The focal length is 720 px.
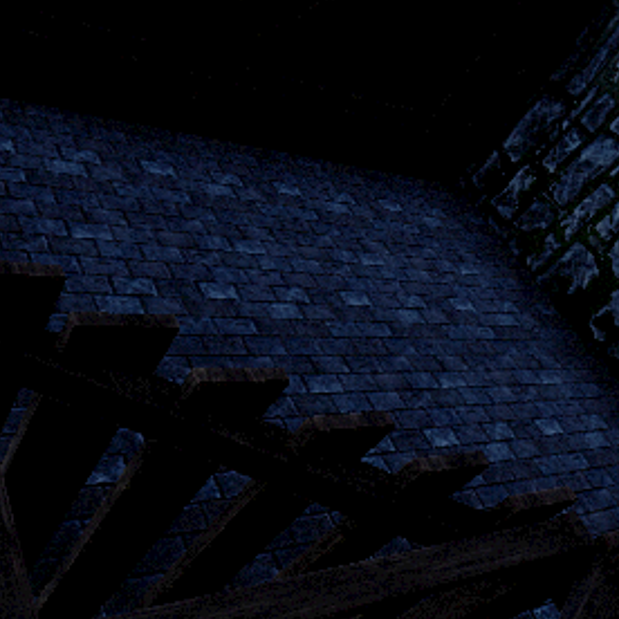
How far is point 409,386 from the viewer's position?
6.17 meters

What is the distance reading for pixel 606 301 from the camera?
8.48 metres

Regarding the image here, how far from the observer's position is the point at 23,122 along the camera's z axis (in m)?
5.85

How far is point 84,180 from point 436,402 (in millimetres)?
3437

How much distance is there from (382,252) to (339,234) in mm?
510

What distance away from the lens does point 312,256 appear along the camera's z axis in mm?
6806

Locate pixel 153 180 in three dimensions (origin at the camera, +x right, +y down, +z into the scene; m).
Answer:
(-1.39, -1.10, 6.28)

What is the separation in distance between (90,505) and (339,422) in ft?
6.85

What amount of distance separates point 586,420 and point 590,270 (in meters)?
2.00

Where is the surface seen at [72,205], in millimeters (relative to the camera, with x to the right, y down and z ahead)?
(-1849, -794, 5440)

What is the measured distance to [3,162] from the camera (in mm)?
5347

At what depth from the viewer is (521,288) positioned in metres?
8.75

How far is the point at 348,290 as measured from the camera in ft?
22.1

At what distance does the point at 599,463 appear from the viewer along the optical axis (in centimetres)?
694

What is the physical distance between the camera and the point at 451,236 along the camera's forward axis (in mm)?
8750

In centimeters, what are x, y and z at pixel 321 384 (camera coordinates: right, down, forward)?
(6, 60, 555)
